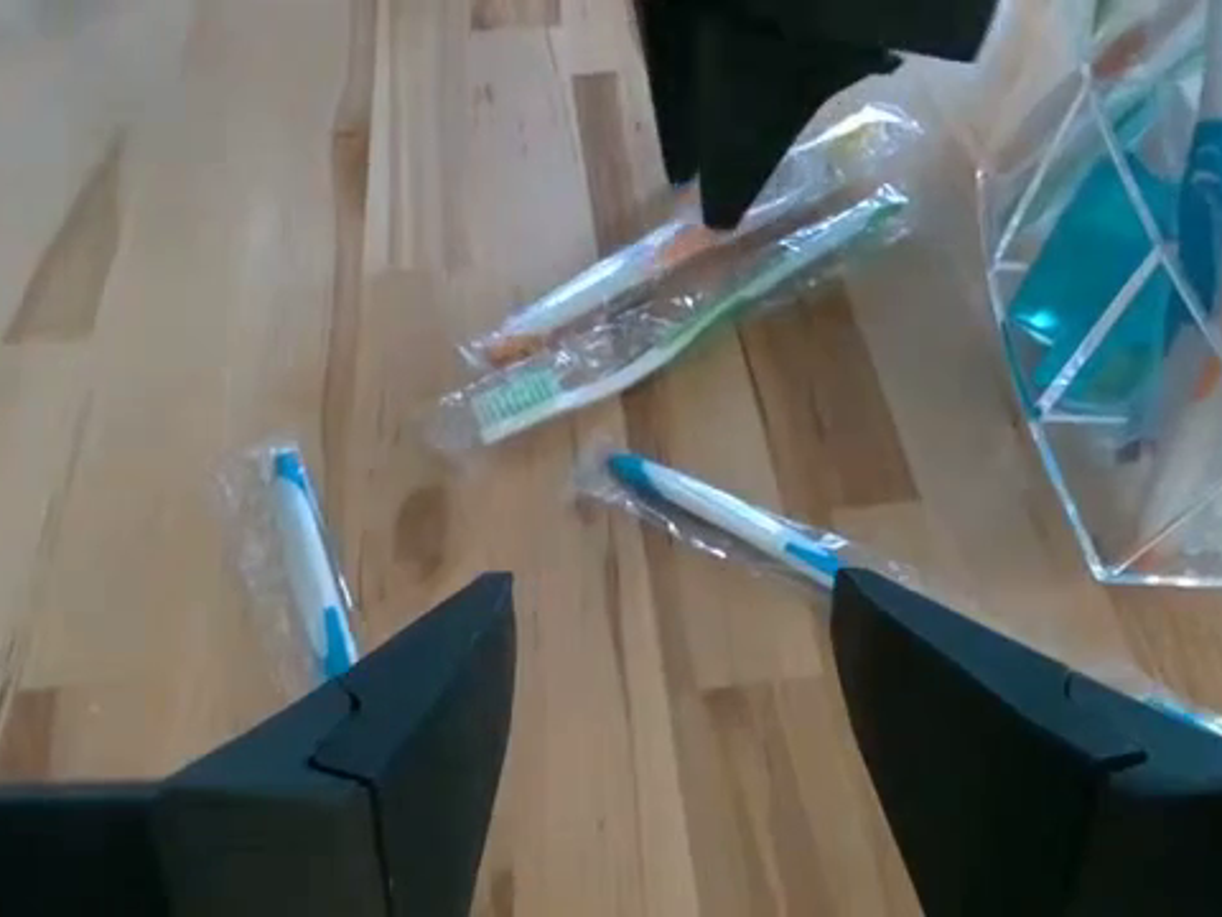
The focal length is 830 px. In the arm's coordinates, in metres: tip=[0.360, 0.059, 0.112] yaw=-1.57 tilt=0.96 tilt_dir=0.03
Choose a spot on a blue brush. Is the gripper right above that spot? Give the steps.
Blue brush: pixel (721, 518)
Where the gripper would land: (670, 803)
Gap right in the picture ≈ 0.018 m
Gap up in the picture ≈ 0.078 m
Picture right, in the arm's axes = (cos(yaw), sin(yaw)) = (cos(-1.57), sin(-1.57)) = (0.001, -1.000)
Picture up, in the arm's axes = (-sin(yaw), cos(yaw)) = (1.000, 0.001)
Move = gap right · picture right + gap up · picture up = 0.018 · (0.001, -1.000) + 0.078 · (1.000, 0.001) = (0.078, -0.018) m
New position = tip + move = (0.360, 0.059) + (0.078, -0.018) = (0.438, 0.041) m
Length of the move = √(0.078² + (-0.018)²) = 0.080 m
Lined up (within 0.02 m)? 0.080 ≥ 0.02, so no
